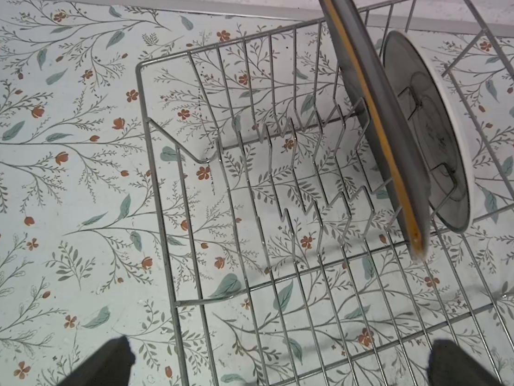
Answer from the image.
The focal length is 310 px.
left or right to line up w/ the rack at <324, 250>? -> Easy: right.
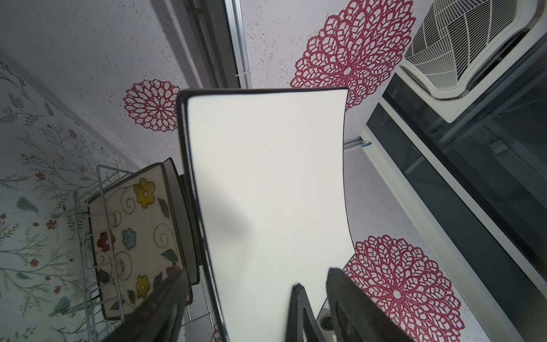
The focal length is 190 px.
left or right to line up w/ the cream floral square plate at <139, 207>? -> Easy: left.
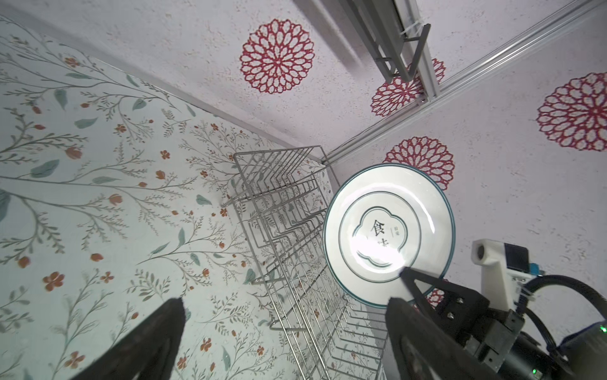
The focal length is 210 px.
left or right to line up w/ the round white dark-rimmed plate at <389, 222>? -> Easy: right.
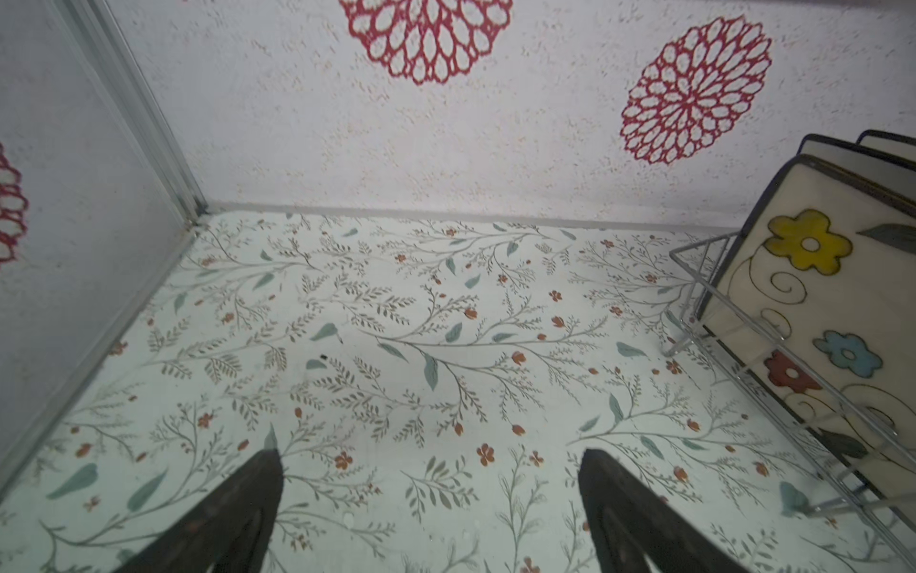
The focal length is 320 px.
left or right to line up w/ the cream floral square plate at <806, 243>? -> Easy: right.
